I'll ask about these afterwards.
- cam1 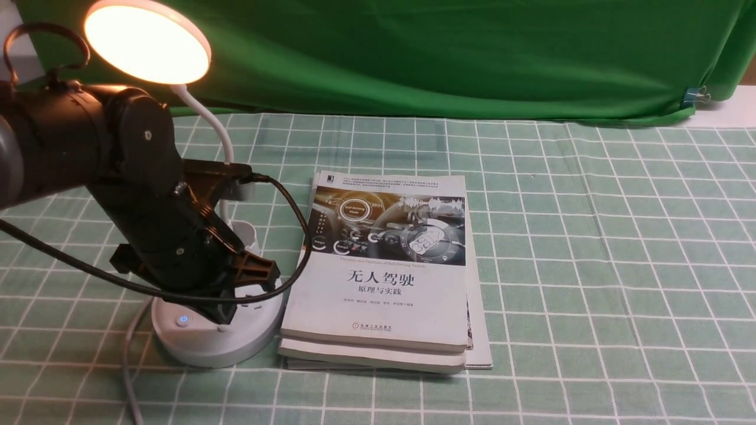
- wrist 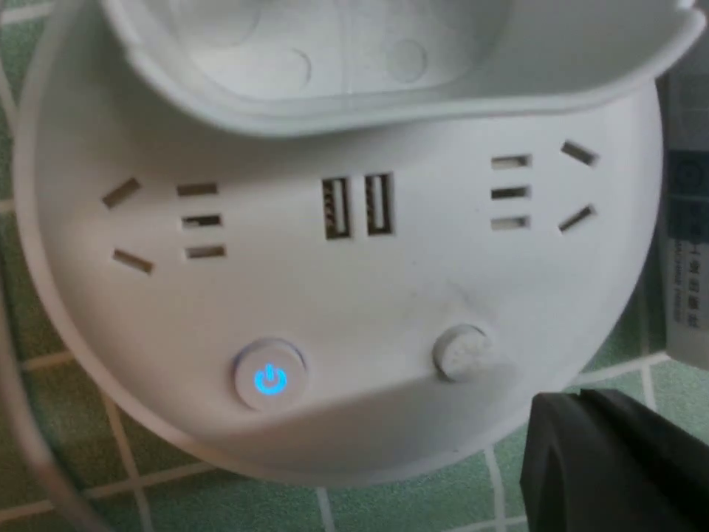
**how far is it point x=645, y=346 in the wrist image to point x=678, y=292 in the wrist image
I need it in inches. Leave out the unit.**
1.2

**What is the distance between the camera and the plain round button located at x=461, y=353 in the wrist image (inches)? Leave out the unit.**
5.7

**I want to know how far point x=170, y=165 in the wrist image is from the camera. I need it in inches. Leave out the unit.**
4.9

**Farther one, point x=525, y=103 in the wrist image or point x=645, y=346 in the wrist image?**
point x=645, y=346 in the wrist image

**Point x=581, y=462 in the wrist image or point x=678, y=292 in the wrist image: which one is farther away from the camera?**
point x=678, y=292 in the wrist image

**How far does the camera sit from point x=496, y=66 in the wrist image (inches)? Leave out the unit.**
5.1

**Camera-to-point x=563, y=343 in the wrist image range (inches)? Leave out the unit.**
6.0

